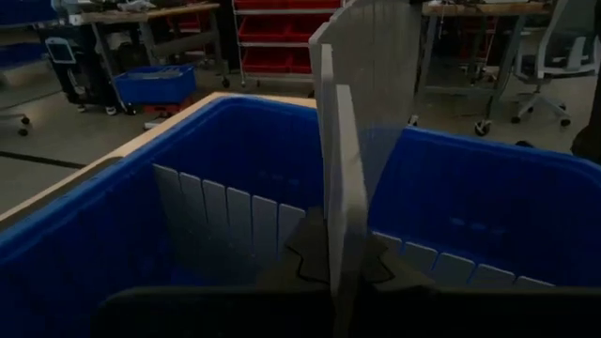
1. Find the depth of the spot at (x=83, y=317). [cm] Leave out the unit.
26.1
2. Looking at this photo, is the spot at (x=324, y=220) or the spot at (x=348, y=262) farther from where the picture was taken?
spot at (x=324, y=220)
3. With the spot at (x=163, y=302) as zero, what's the depth of the spot at (x=311, y=247) in cm? Leave out the unit.
4.0
4. Estimate depth: the spot at (x=373, y=282). [cm] Leave out the unit.
6.0
5. Say the depth of the spot at (x=413, y=280). [cm] Leave out the unit.
6.0
6. How far apart, point to point, are the spot at (x=311, y=247) and the spot at (x=373, y=282) in cm? Leave out the unit.
1.9
